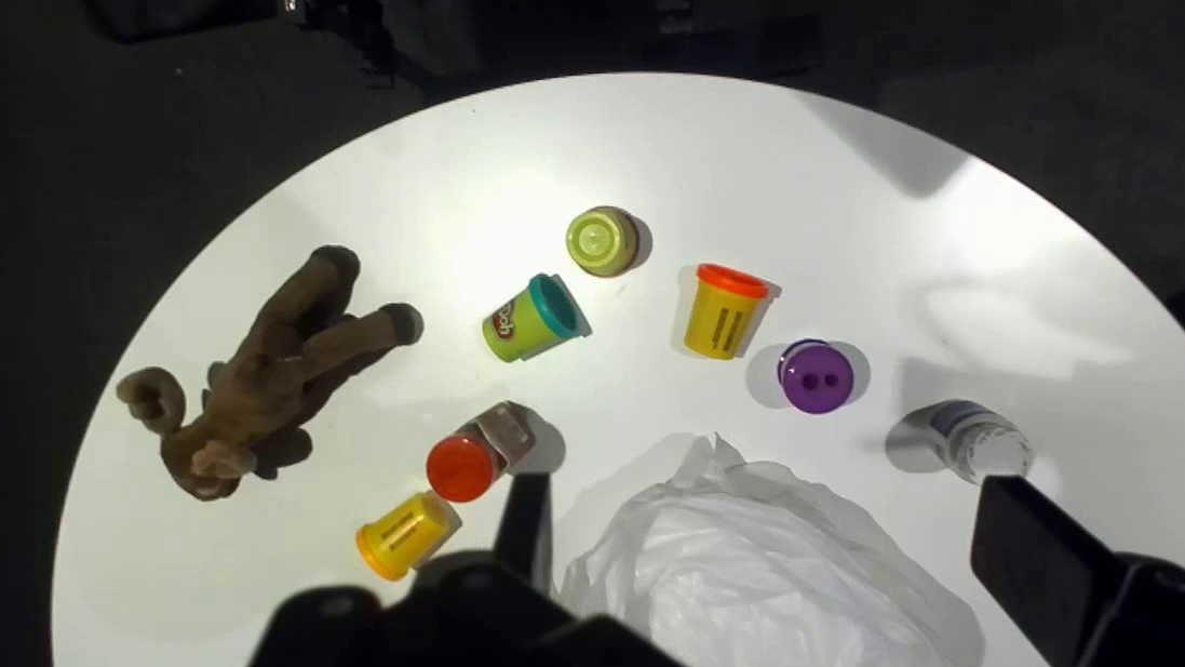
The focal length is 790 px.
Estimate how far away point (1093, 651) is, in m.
0.092
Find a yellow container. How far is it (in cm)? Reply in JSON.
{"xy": [730, 292], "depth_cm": 52.8}
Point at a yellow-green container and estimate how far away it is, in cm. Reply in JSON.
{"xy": [534, 321], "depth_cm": 54.8}
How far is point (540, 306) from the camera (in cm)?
54.4
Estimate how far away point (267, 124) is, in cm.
140.2
